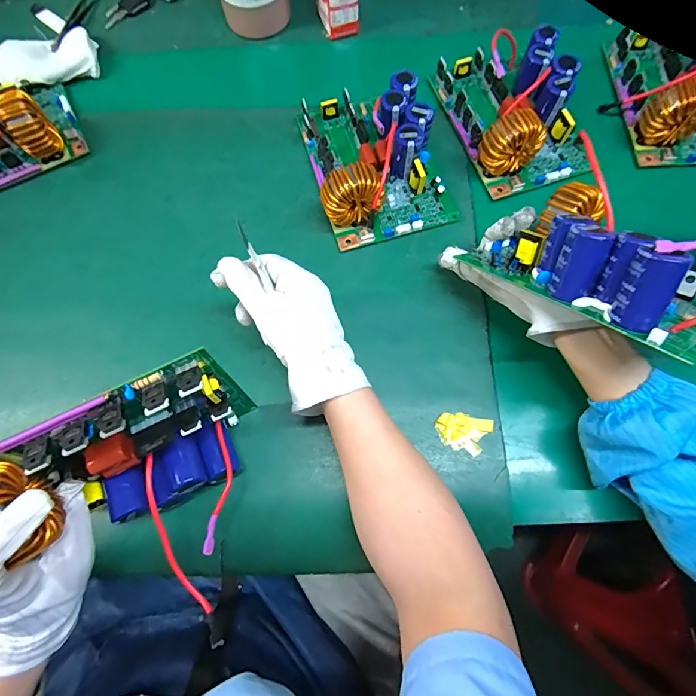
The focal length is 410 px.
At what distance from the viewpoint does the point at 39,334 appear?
42.8cm

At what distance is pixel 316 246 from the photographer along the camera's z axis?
1.489 feet

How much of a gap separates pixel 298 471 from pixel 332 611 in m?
0.22

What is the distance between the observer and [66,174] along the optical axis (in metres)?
0.48

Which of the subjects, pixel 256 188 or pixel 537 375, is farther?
pixel 256 188

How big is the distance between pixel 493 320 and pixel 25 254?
1.678 ft

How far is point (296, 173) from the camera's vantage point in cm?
48.3

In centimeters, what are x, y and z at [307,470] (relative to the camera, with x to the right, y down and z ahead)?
(-3.7, 11.3, 37.6)

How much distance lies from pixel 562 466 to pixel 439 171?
0.34 m

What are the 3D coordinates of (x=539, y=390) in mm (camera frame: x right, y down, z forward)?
(188, 41, 401)

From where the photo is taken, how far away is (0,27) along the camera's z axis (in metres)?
0.58

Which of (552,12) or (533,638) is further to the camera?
(533,638)

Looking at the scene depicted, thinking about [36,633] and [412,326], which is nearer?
[36,633]

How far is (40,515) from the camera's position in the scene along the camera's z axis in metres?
0.24

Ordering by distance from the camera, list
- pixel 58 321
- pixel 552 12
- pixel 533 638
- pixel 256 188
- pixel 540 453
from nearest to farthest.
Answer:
1. pixel 540 453
2. pixel 58 321
3. pixel 256 188
4. pixel 552 12
5. pixel 533 638

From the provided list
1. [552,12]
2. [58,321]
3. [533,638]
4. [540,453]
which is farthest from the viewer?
[533,638]

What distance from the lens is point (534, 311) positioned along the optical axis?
1.110 ft

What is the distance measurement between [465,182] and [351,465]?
348 mm

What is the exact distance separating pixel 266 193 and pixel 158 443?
12.26 inches

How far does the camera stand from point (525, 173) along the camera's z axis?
47.0cm

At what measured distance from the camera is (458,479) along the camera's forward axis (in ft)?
1.23

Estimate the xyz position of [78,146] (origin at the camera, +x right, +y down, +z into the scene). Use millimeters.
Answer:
(-325, -243, 493)

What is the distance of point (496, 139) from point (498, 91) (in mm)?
100
